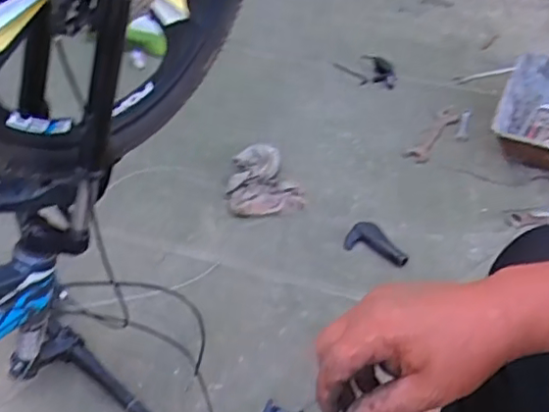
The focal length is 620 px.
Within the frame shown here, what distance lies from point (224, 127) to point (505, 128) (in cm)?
66.2

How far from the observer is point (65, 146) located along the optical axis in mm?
711

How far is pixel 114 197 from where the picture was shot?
1.251m

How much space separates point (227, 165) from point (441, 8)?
2.764 feet

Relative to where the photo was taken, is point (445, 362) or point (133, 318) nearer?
point (445, 362)

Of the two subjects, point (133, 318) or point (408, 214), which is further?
point (408, 214)

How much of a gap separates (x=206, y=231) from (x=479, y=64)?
0.955m

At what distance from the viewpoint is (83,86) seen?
2.192 feet

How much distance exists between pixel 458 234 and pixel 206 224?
0.505 metres

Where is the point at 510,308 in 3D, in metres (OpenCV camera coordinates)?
(0.145, 0.063, 0.388)

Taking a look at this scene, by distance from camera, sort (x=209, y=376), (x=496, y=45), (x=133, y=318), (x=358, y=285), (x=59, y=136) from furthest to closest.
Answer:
(x=496, y=45), (x=358, y=285), (x=209, y=376), (x=133, y=318), (x=59, y=136)

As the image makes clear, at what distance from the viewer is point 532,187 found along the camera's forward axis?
134.1 cm

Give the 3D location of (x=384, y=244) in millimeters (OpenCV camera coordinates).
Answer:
(211, 74, 1195)

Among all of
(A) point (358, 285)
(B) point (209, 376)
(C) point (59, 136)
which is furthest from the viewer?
(A) point (358, 285)

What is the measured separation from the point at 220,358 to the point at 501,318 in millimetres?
692

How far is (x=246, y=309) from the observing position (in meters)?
1.110

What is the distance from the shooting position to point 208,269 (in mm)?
1170

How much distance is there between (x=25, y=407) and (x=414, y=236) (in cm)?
76.8

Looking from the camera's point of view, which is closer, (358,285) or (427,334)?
(427,334)

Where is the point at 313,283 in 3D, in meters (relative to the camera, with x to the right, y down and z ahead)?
(0.071, 0.143, 1.140)

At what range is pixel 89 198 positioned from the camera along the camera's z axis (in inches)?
28.19

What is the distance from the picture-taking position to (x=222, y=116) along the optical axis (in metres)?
1.554

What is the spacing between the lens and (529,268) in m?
0.410
